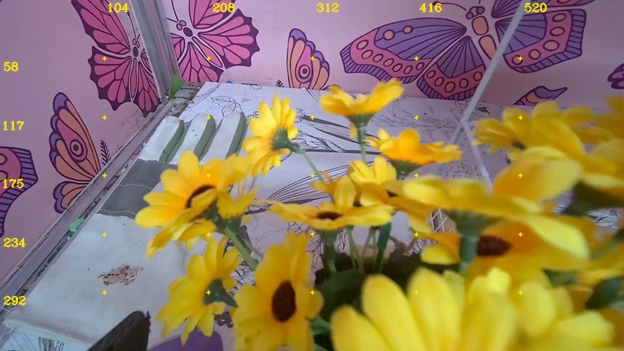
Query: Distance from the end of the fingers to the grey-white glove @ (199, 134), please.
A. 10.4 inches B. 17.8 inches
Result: A
